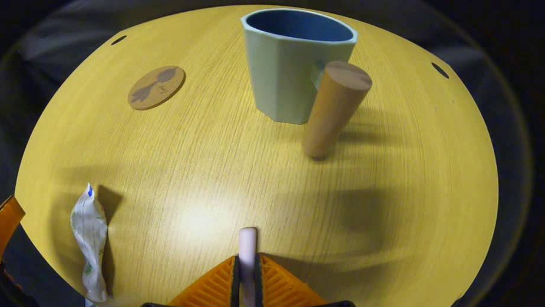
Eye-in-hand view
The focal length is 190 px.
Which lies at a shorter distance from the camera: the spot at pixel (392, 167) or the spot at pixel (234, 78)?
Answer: The spot at pixel (392, 167).
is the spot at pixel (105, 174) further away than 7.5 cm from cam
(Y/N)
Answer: Y.
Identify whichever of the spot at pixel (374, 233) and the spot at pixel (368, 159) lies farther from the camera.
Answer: The spot at pixel (368, 159).
